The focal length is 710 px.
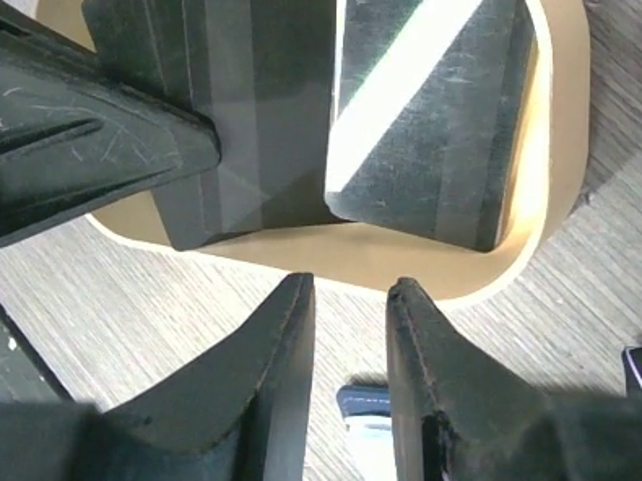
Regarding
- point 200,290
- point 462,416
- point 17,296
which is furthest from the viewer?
point 17,296

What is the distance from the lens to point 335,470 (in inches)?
11.76

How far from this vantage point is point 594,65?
182mm

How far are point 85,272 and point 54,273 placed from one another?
0.096ft

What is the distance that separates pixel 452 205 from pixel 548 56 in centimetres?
6.1

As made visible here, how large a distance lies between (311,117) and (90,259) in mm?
196

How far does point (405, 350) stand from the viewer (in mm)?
103

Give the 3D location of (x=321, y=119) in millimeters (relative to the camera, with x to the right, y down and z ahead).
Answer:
(0, -34, 199)

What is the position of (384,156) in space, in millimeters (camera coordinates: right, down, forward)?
(18, -24, 200)

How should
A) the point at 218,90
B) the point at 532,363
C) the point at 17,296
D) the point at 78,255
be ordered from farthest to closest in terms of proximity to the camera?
the point at 17,296
the point at 78,255
the point at 532,363
the point at 218,90

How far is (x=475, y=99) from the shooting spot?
0.589ft

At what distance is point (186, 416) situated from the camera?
0.249ft

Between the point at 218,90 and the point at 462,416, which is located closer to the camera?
the point at 462,416

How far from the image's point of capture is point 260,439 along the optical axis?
7.5 cm

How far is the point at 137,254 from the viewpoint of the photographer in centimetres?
33.1

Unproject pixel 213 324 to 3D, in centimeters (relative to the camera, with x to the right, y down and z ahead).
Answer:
(-4.7, 3.7, 31.5)

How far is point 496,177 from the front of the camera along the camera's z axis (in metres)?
0.191

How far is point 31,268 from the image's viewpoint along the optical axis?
0.393 m

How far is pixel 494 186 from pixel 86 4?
0.410 ft

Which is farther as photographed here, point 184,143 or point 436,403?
point 184,143

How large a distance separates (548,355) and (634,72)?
9.2 centimetres

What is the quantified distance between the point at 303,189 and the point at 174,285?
0.128 meters

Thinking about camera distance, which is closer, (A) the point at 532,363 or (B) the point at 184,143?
(B) the point at 184,143
